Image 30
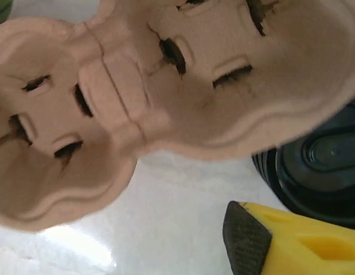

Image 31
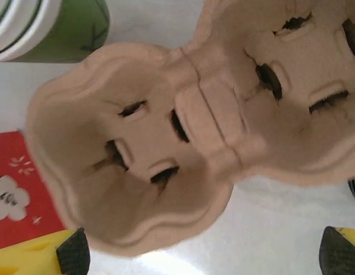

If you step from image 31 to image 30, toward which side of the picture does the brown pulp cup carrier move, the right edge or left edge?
Left edge
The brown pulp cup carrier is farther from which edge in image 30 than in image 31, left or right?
Right
